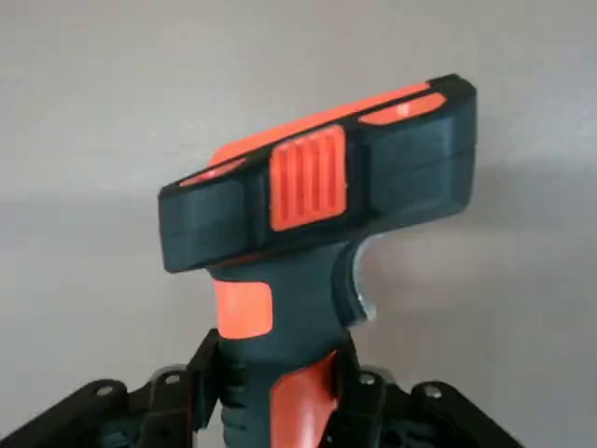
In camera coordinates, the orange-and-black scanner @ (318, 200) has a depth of 99 mm.
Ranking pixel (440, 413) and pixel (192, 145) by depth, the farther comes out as pixel (192, 145).
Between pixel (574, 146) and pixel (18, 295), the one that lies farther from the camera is pixel (18, 295).
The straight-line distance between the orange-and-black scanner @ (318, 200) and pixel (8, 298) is 202 mm.
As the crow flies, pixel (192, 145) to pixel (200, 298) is 78 mm.
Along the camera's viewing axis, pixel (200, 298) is 189 mm out.
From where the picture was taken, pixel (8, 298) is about 201 mm away.
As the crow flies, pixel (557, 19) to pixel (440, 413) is 169 mm.
